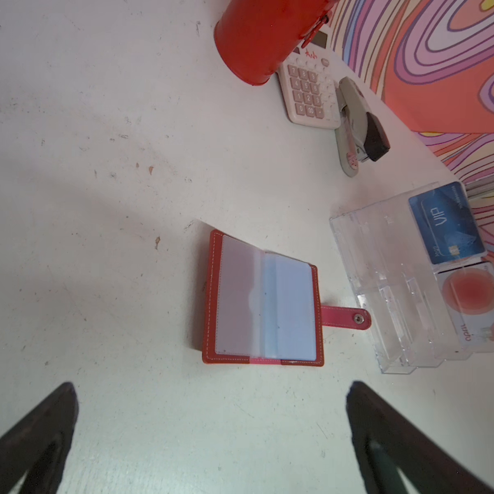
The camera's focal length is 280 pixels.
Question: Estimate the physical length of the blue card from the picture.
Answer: 8.9 cm

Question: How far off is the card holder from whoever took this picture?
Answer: 26.8 cm

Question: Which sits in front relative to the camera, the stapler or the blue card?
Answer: the blue card

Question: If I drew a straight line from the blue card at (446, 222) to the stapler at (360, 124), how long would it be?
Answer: 17.4 cm

